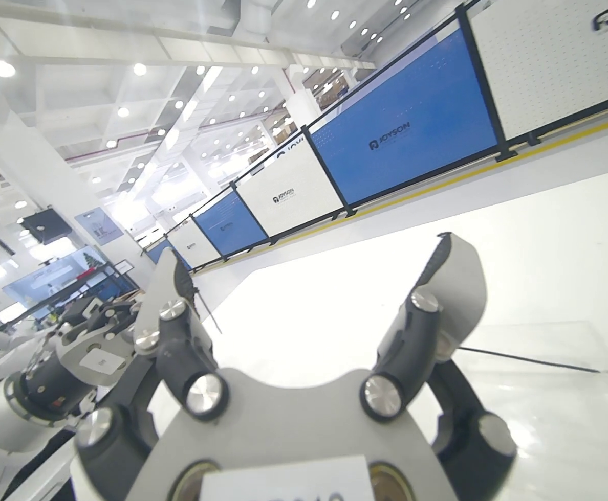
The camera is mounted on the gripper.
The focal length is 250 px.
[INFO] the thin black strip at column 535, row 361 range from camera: 0.2 metres
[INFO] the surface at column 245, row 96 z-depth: 8.5 metres
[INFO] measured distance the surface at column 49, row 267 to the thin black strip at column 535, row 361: 5.5 metres
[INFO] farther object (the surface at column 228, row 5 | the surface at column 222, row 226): the surface at column 228, row 5
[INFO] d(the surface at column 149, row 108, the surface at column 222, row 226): 6.4 metres
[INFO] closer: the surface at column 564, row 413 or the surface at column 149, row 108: the surface at column 564, row 413
